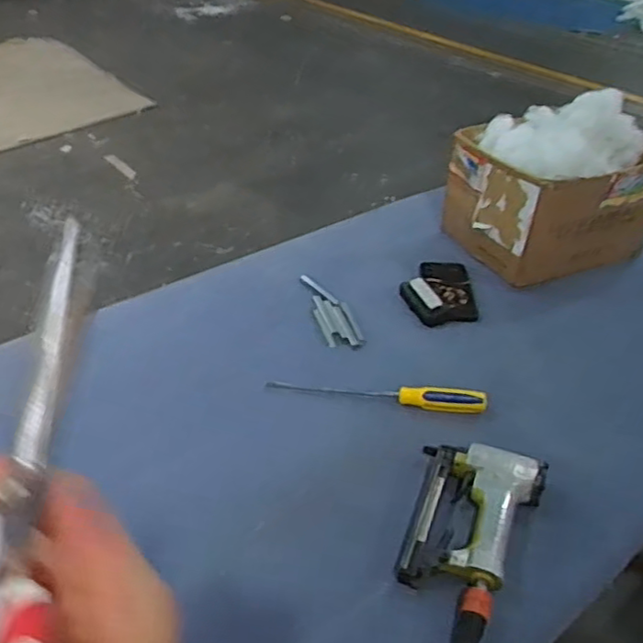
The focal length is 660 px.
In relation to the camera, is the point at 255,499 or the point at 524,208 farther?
the point at 524,208

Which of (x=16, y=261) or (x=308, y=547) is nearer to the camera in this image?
(x=308, y=547)

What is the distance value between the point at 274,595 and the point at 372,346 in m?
0.41

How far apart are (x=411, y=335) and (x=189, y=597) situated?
540mm

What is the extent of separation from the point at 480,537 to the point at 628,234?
0.67 meters

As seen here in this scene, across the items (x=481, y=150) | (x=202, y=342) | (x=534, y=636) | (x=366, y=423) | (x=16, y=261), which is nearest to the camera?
(x=534, y=636)

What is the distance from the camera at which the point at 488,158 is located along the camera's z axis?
1095 millimetres

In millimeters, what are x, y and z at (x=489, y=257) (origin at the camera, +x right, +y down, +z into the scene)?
(285, -109, 1115)

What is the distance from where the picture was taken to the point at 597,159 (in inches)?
39.99

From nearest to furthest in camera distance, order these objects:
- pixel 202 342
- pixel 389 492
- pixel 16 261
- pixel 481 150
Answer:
1. pixel 389 492
2. pixel 202 342
3. pixel 481 150
4. pixel 16 261

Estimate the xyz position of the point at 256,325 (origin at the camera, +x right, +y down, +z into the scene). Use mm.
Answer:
(-97, 6, 980)

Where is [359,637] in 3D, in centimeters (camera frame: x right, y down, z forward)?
(3.5, 28.6, 59.4)

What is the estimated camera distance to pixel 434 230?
1.21 m

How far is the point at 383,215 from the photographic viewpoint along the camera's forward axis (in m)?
1.29

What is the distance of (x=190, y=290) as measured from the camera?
3.375 feet

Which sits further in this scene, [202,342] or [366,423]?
[202,342]

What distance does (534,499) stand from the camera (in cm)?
72.0

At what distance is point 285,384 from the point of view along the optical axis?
0.90 m

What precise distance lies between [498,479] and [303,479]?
0.727ft

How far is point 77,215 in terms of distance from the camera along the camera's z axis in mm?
2748

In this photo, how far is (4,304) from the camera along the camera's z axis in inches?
90.20

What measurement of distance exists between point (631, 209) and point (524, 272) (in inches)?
8.34

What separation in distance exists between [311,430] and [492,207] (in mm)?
516
